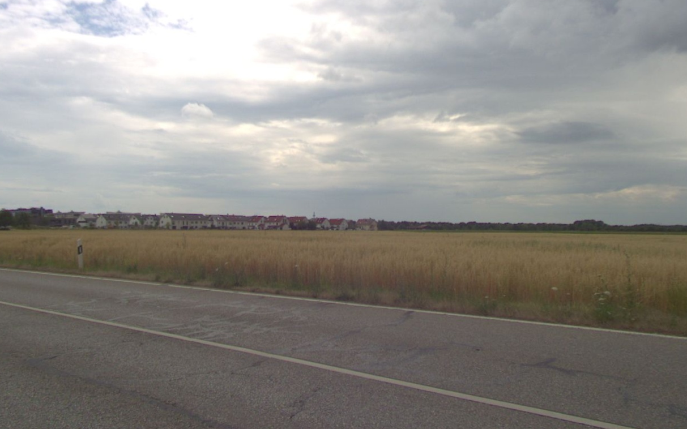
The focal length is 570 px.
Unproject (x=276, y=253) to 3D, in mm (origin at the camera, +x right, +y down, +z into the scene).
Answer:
(-1776, 996, 14806)

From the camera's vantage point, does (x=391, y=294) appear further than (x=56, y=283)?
No

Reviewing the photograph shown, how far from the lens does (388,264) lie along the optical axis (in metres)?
12.4

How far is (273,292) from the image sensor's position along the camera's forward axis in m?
11.6

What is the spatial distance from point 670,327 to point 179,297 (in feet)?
27.1

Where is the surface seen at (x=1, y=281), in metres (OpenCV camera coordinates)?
(-9.40, 1.78, 14.89)

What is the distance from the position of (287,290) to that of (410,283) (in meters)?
2.50

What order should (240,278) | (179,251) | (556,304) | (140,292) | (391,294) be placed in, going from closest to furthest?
(556,304), (391,294), (140,292), (240,278), (179,251)

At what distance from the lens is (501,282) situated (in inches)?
425

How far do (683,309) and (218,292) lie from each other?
8.21 meters

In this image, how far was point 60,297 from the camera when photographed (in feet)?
36.2

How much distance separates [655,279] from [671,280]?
0.36 metres

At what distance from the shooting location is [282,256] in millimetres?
14724

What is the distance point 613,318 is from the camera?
26.1 ft

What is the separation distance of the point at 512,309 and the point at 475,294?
6.99 feet

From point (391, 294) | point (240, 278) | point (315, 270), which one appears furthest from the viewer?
point (315, 270)

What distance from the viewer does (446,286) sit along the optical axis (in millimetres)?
11182

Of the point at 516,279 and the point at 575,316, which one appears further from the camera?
the point at 516,279

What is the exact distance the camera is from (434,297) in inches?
397

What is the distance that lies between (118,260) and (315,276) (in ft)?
26.4

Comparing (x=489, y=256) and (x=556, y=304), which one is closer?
(x=556, y=304)

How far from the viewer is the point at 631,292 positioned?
29.8 ft

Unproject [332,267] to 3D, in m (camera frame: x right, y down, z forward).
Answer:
(-0.28, 1.21, 13.14)
